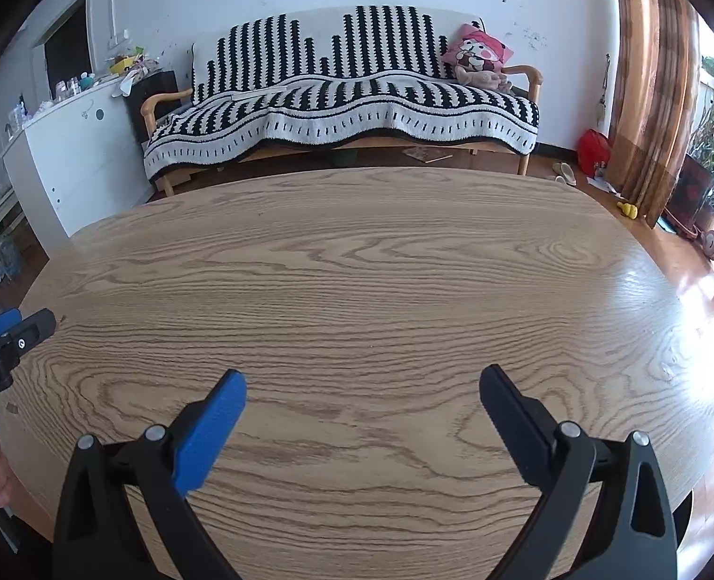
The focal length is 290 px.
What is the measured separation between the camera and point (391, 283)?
261 millimetres

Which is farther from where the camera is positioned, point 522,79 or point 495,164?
point 495,164

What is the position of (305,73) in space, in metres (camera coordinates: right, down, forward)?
(-0.263, -1.085, 1.131)

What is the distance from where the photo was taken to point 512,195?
369mm

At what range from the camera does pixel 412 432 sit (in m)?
0.170

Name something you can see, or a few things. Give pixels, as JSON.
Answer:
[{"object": "wood floor", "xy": [562, 162]}]

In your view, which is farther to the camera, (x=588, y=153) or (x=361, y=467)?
(x=588, y=153)

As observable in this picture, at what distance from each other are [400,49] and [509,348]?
153.7cm

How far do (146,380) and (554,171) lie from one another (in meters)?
2.141

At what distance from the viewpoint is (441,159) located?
4.959ft

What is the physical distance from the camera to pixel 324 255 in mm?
292

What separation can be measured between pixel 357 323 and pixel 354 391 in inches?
2.35

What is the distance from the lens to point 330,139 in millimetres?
933

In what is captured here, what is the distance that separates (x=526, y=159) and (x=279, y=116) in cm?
103.3

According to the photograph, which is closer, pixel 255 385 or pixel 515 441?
pixel 515 441

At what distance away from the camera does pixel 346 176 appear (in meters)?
0.412

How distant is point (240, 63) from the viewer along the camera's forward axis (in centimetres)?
107.9

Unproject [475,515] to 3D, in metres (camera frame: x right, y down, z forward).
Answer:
(0.072, 0.140, 0.126)
